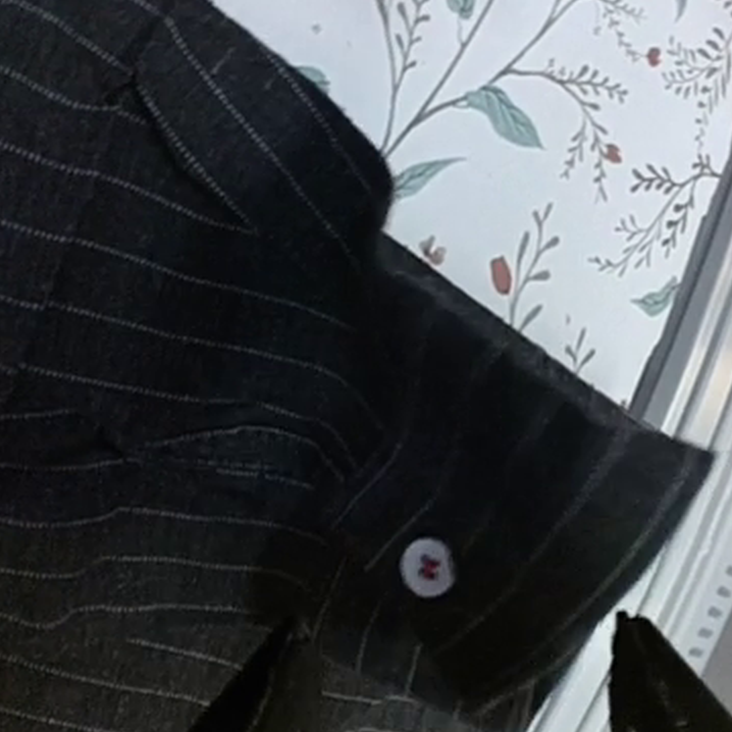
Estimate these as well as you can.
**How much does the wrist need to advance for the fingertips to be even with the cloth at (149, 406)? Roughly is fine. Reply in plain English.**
The approach-axis offset between the TCP and the cloth at (149, 406) is 39 millimeters.

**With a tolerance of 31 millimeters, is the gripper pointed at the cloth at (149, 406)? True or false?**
false

